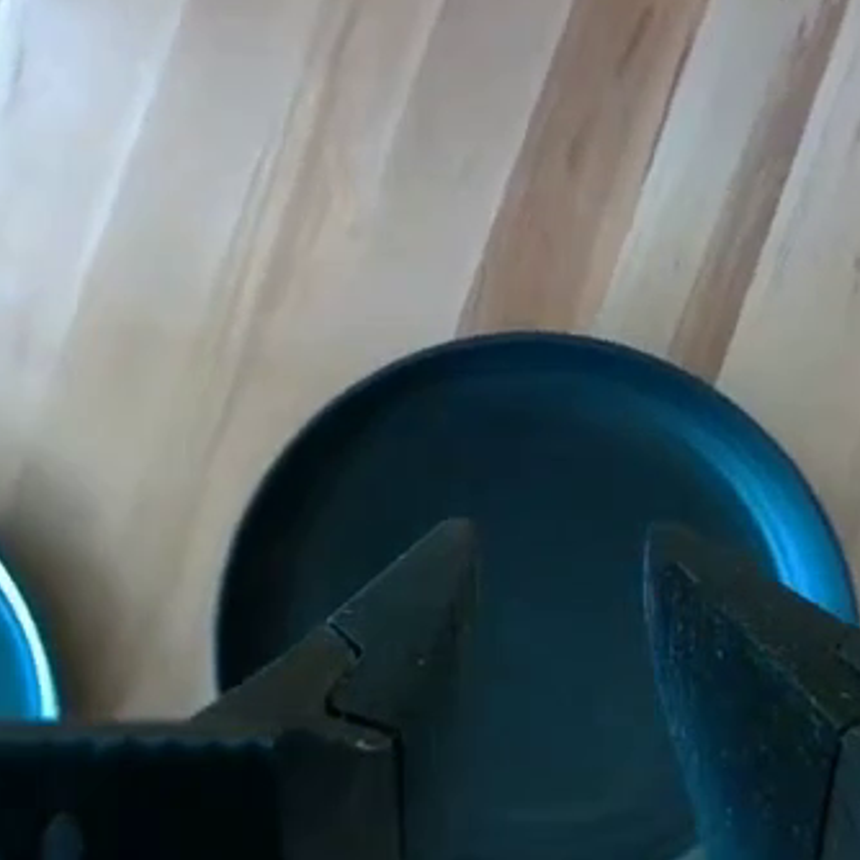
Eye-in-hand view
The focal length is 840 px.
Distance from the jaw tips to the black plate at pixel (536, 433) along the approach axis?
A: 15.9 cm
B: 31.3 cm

A

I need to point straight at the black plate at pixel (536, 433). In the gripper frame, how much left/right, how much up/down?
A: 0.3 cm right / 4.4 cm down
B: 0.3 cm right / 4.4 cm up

A

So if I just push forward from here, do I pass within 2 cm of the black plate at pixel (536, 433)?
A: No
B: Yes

A

